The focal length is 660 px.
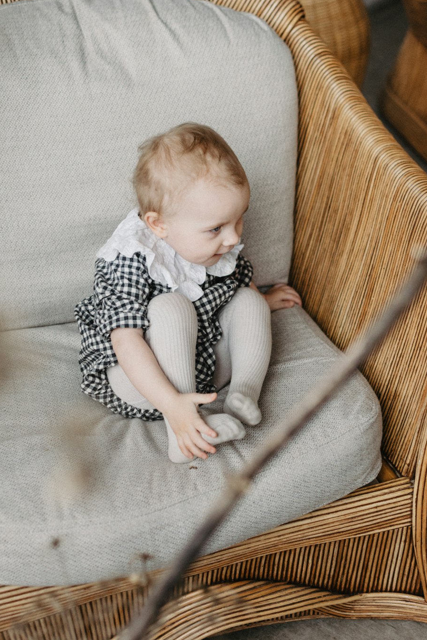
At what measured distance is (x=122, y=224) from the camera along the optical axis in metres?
1.11

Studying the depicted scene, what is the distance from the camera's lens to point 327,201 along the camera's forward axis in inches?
49.6

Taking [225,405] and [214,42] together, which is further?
[214,42]

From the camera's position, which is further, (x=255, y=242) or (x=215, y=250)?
(x=255, y=242)

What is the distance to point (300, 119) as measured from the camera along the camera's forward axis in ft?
4.26

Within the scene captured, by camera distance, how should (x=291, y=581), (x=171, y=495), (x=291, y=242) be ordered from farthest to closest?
(x=291, y=242), (x=291, y=581), (x=171, y=495)

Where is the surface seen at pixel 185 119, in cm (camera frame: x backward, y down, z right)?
(-118, -36, -5)

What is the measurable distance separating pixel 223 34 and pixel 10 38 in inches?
14.9

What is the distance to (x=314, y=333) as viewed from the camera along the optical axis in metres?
1.20

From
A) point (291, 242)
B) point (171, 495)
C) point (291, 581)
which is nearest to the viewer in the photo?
point (171, 495)

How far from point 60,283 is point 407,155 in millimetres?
651

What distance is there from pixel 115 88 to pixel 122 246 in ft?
1.00

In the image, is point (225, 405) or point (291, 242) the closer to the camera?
point (225, 405)

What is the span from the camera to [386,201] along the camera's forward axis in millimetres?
1105

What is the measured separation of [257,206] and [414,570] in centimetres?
71

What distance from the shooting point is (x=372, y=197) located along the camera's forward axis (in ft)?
3.73

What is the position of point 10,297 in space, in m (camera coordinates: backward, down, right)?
(-1.17, -0.04, -0.36)

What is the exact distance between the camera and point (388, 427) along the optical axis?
43.9 inches

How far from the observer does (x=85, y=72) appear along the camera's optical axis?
1.15 m

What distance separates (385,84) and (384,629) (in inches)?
81.2

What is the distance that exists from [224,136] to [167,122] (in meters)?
0.11

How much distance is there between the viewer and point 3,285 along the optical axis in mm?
1160

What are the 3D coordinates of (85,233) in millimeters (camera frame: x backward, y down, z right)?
(-1178, -155, -229)
